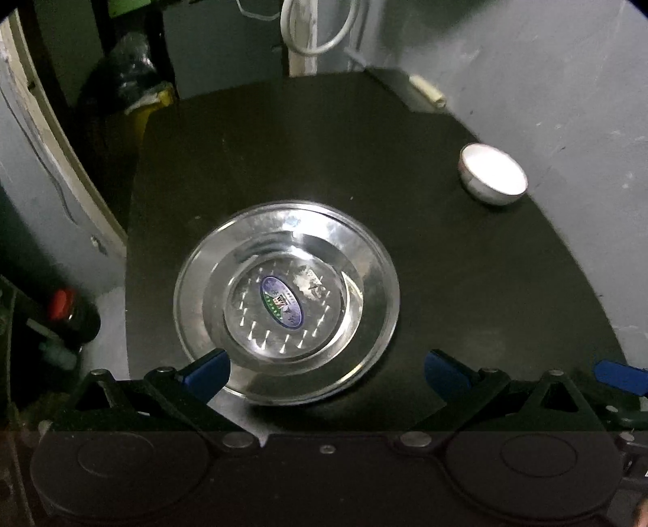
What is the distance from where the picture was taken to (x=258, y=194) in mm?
302

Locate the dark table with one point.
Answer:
[465, 284]

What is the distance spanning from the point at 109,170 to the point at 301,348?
1.90m

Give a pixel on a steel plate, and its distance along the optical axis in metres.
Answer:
[285, 300], 0.232 metres

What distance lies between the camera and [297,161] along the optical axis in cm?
32.9

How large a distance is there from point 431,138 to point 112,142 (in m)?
1.75

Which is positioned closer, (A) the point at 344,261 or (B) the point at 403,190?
(A) the point at 344,261

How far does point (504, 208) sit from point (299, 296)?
0.861 ft

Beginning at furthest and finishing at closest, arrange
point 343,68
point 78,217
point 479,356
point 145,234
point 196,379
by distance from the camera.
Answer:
point 78,217 → point 343,68 → point 145,234 → point 479,356 → point 196,379

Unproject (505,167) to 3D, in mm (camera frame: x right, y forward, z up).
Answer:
(213, 298, 132)

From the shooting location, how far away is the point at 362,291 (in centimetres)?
22.7

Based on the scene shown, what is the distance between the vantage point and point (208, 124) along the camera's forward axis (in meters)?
0.38

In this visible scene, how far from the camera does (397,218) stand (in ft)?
0.96

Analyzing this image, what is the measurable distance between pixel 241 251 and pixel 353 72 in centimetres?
44.8

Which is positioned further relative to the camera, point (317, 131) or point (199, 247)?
point (317, 131)

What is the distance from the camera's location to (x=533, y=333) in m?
0.23

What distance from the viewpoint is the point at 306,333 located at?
220 millimetres

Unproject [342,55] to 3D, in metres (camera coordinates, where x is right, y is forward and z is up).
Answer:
(0.037, 0.630, 0.578)

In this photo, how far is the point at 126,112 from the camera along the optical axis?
3.853 ft
